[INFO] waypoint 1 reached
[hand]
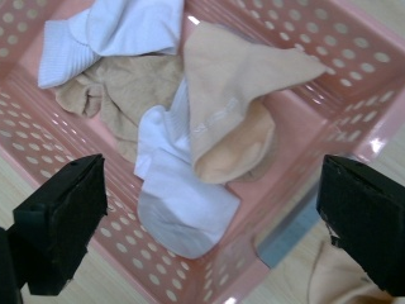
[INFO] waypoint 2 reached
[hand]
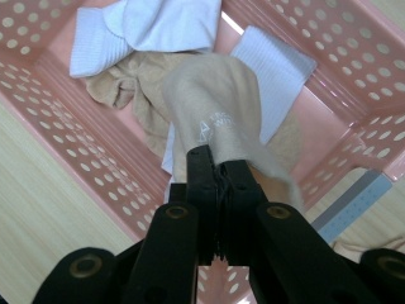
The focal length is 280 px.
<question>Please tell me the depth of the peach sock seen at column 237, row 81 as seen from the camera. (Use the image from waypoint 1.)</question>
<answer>About 196 millimeters.</answer>
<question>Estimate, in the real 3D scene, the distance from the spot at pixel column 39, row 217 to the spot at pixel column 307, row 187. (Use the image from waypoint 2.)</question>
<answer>About 265 millimeters.</answer>
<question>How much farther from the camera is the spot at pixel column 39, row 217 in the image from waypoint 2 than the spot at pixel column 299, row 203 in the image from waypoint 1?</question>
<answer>108 millimeters.</answer>
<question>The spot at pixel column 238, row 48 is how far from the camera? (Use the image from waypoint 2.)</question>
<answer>About 242 millimeters.</answer>
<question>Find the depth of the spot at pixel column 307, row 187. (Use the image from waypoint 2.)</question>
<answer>About 237 millimeters.</answer>
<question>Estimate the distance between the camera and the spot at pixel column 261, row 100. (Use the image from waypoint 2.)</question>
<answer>About 246 millimeters.</answer>
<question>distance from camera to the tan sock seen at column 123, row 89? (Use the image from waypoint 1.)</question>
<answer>About 233 millimeters.</answer>
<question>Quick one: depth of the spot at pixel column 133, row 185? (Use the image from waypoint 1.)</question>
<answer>About 253 millimeters.</answer>
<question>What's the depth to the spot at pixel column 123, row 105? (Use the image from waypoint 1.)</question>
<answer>About 233 millimeters.</answer>
